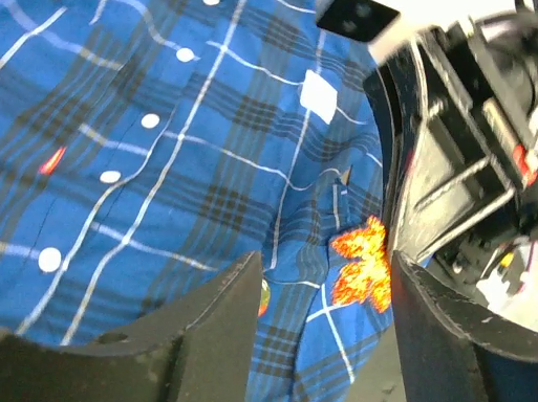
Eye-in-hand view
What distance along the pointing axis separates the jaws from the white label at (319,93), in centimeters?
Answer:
30.9 cm
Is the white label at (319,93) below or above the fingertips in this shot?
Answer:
above
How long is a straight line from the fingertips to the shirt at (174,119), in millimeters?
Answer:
268 mm
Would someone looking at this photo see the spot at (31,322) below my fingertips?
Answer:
yes
